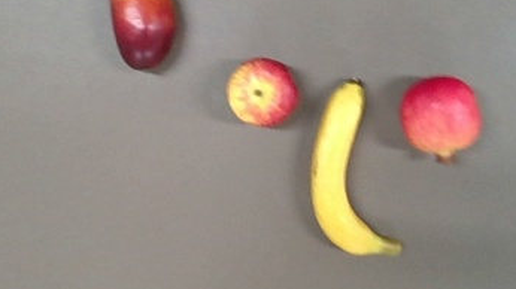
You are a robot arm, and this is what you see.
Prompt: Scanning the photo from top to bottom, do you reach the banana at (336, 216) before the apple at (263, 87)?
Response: No

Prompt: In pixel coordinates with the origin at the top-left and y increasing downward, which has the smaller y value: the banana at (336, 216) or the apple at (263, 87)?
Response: The apple

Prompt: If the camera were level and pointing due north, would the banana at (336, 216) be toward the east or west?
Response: East

